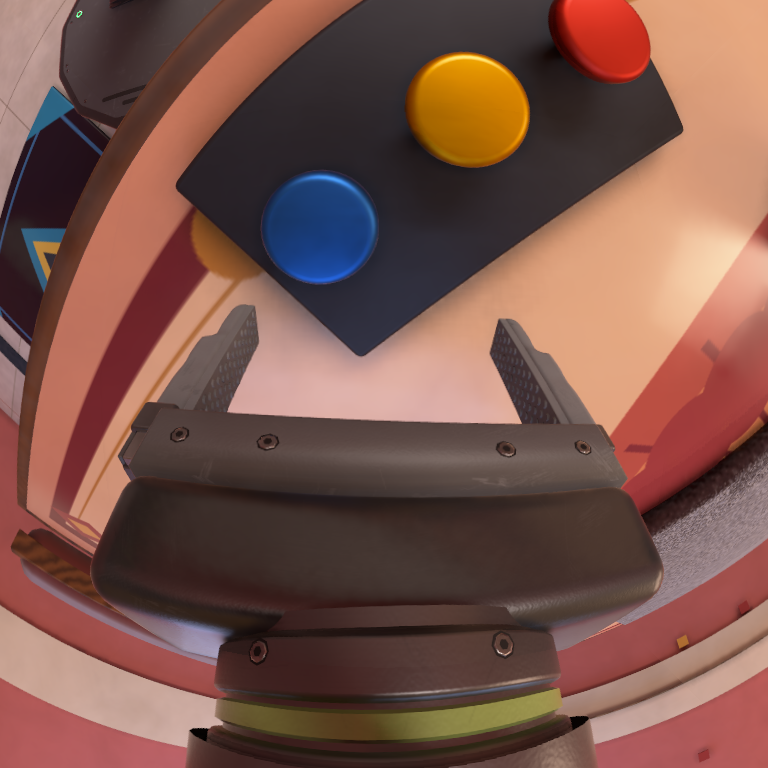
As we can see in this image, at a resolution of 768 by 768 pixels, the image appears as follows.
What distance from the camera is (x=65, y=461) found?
10.81 inches

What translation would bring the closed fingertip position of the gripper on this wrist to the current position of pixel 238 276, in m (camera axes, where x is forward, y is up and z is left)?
(0.014, 0.032, 0.074)

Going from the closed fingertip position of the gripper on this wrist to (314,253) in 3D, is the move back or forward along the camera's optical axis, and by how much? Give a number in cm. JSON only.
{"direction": "back", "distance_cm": 3.8}

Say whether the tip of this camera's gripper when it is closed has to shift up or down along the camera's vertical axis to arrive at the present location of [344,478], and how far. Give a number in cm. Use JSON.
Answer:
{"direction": "down", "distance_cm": 4.3}

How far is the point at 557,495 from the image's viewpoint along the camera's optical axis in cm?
6.4

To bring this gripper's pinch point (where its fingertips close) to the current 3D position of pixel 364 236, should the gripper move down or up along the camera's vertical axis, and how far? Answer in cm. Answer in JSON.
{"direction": "up", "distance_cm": 2.7}

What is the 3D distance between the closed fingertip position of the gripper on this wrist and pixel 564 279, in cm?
11.1

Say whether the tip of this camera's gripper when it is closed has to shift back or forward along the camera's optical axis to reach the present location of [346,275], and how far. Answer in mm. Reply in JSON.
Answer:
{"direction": "back", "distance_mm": 31}

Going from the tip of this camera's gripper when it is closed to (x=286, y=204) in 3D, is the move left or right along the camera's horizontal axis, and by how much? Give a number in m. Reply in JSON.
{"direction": "left", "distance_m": 0.031}

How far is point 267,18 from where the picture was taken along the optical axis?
96 mm

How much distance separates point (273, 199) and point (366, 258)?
0.133 ft

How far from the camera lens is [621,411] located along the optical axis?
24.2 centimetres

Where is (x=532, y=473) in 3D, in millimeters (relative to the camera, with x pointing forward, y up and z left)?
(69, -19, -31)

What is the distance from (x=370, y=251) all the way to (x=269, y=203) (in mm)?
41

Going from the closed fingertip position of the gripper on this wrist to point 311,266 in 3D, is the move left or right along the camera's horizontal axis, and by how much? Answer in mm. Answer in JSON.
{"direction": "left", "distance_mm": 24}

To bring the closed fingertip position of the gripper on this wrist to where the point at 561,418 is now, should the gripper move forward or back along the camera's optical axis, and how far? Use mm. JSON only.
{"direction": "back", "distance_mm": 57}

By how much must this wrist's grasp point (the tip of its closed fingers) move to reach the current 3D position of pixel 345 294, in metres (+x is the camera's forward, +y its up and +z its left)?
(0.002, 0.016, 0.015)

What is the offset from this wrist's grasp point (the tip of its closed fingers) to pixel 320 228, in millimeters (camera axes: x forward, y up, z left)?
(-43, 30, 19)

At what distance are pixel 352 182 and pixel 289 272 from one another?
4.1cm

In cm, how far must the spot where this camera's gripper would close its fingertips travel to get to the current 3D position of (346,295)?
2.2
